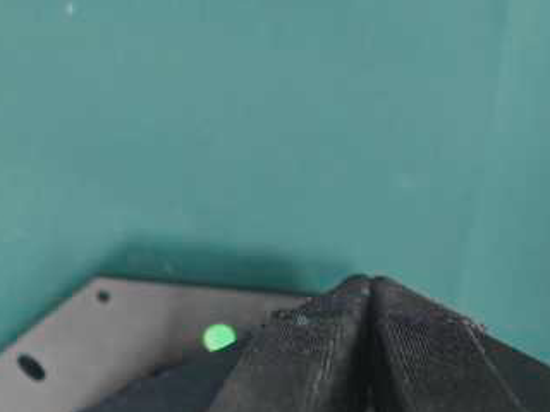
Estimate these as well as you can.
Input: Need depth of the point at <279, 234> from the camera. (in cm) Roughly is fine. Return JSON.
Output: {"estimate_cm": 42}
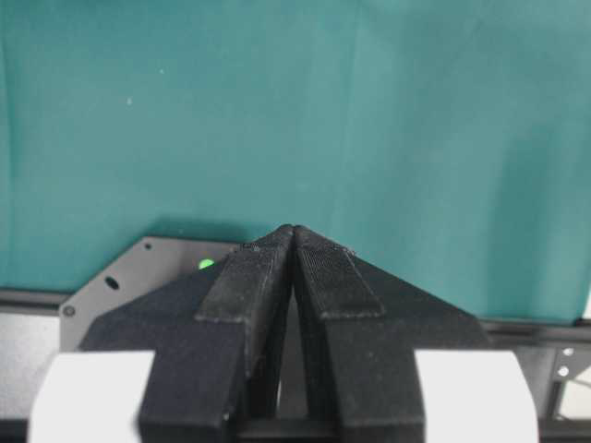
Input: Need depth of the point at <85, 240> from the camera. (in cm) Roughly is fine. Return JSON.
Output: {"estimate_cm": 45}
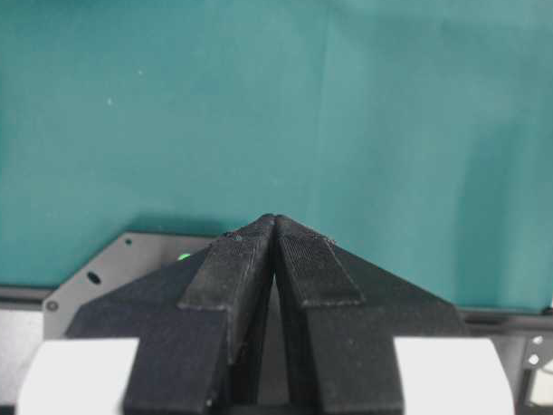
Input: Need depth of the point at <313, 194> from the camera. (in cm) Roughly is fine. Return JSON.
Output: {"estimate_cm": 46}
